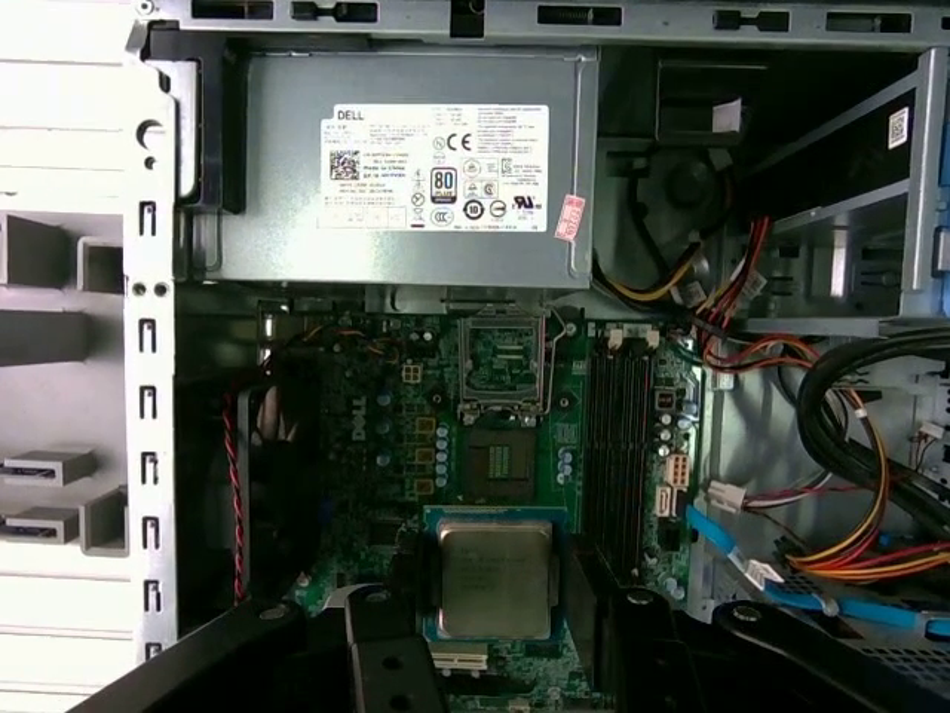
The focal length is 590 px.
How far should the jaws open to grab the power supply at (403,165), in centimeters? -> My estimate is 7.8 centimeters.
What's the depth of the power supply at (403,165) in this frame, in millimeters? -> Its depth is about 201 millimeters.
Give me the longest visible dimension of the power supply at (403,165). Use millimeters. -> 119 millimeters end to end.
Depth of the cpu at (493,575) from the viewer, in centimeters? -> Depth: 15.4 centimeters.
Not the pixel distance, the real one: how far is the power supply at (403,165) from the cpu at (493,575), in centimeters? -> Roughly 13.6 centimeters in a straight line.
